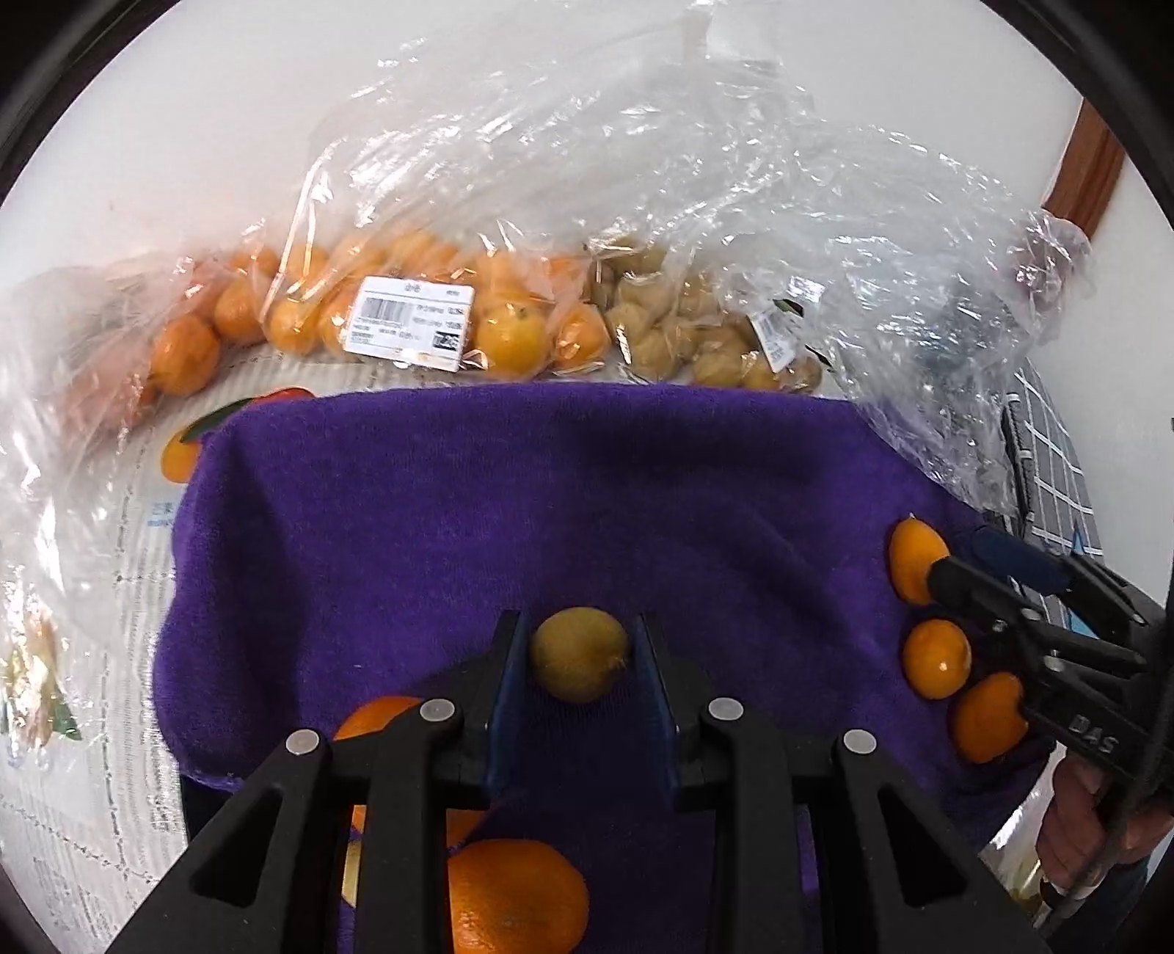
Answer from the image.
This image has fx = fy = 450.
open gripper how much for the yellowish kumquat in millimetres?
25 mm
What is the distance between the camera and the purple cloth in millimetres?
150 mm
